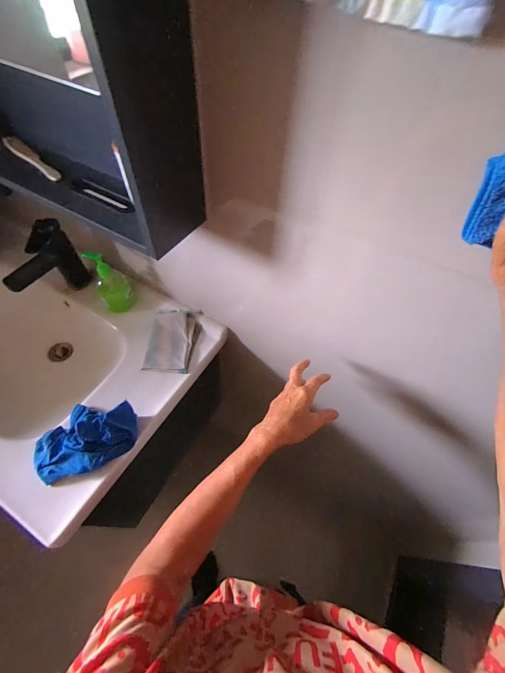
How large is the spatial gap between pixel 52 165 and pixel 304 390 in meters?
0.562

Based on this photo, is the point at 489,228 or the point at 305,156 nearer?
the point at 489,228

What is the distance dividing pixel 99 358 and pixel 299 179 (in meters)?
0.737

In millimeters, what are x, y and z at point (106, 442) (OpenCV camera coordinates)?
(-249, 181, 499)

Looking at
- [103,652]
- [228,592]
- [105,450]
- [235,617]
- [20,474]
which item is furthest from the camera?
[20,474]

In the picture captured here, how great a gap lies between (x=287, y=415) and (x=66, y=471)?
38.9 centimetres

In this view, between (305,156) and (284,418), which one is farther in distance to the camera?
(284,418)

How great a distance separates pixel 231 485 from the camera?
0.348 m

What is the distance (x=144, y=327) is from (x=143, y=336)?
2.3 cm

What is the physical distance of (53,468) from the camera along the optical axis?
19.12 inches

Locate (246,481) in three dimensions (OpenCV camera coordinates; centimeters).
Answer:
(-0.7, 17.9, 36.0)

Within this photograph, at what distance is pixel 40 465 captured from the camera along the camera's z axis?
19.19 inches

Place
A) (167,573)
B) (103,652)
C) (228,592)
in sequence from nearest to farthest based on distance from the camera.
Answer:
(103,652)
(167,573)
(228,592)

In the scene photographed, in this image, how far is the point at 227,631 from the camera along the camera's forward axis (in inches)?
12.33

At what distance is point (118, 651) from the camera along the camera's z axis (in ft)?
0.736

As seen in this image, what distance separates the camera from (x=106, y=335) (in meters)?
0.826

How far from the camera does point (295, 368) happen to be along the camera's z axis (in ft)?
1.492

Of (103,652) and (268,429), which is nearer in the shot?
(103,652)

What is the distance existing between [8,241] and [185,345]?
0.586m

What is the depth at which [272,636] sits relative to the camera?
309 millimetres

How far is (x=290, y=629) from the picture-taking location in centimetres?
31.5

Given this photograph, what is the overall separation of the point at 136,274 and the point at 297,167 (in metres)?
0.493

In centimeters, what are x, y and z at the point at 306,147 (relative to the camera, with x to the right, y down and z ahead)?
(5.8, -20.1, 31.1)
